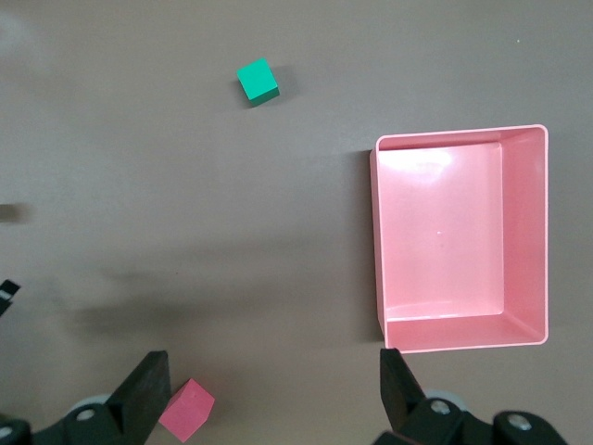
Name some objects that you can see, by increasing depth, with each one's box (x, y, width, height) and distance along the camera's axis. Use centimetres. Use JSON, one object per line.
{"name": "green cube", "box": [237, 58, 42, 49], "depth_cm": 54.8}
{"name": "pink plastic bin", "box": [371, 125, 177, 227], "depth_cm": 61.1}

